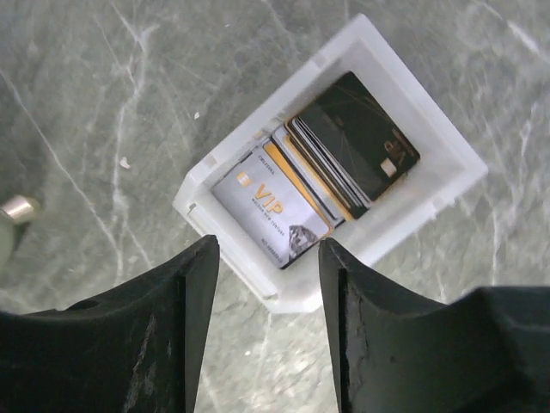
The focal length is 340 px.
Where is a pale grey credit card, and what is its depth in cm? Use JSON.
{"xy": [256, 193], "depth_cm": 26.8}
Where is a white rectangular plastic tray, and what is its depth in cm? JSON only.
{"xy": [449, 167], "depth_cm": 21.0}
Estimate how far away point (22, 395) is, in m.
0.041
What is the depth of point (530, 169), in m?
0.273
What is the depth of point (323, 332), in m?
0.306
